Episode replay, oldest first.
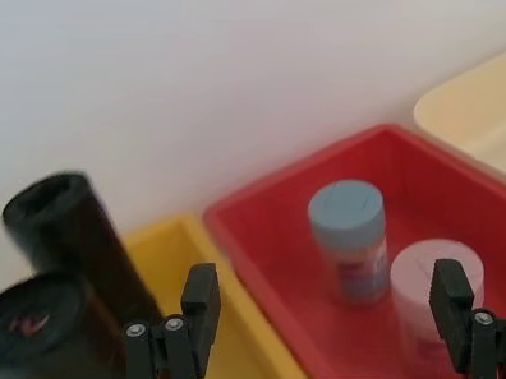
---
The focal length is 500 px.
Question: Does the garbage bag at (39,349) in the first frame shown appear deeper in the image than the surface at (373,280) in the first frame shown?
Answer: no

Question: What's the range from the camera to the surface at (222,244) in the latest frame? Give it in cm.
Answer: 35.9 cm

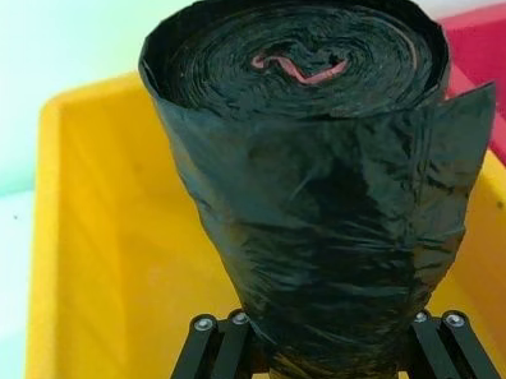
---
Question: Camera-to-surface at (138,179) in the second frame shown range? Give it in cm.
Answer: 30.2 cm

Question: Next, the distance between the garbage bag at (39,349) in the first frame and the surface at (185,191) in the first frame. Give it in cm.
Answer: 23.4 cm

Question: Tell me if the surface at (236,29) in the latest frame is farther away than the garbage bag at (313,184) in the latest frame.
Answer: yes

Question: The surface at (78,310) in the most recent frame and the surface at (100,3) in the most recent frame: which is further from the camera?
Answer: the surface at (100,3) in the most recent frame

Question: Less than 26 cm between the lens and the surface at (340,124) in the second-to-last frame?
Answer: no

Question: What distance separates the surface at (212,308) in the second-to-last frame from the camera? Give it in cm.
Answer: 15.7 cm

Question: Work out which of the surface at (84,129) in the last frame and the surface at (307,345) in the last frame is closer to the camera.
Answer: the surface at (307,345) in the last frame

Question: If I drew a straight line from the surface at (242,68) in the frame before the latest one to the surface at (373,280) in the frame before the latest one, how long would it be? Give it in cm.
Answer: 18.4 cm

